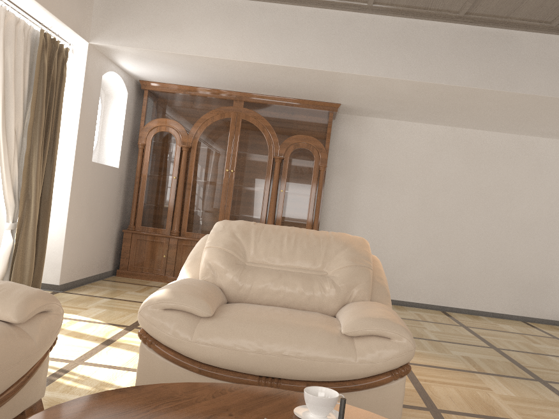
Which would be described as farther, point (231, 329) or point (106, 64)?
point (106, 64)

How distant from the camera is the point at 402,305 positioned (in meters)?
7.02

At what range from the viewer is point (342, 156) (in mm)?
7109

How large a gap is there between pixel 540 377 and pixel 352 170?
3.59 metres

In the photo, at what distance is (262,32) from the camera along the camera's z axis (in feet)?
16.9

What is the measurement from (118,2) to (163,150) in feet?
6.15

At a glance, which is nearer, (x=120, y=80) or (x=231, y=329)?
(x=231, y=329)

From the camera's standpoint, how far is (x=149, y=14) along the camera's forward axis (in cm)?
521

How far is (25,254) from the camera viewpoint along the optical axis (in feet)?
15.3

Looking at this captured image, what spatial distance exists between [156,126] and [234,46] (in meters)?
1.87

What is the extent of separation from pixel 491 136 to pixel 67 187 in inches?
195

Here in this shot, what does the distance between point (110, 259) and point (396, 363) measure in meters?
4.69

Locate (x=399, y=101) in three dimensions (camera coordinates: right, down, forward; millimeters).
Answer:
(1274, -1148, 5982)

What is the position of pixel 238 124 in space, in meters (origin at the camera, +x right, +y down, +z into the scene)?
(-0.47, -0.99, 6.61)

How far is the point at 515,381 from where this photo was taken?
394 centimetres

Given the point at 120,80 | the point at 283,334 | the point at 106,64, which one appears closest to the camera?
the point at 283,334

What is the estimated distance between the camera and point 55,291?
519cm

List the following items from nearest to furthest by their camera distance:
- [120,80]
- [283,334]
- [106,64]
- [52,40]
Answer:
[283,334] → [52,40] → [106,64] → [120,80]

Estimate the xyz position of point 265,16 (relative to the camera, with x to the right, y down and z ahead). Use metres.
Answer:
(-0.12, -1.75, 5.16)

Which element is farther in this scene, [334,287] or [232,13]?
[232,13]

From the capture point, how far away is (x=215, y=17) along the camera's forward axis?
518 cm

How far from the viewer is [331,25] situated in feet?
16.8

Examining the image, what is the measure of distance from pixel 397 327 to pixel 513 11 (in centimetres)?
341
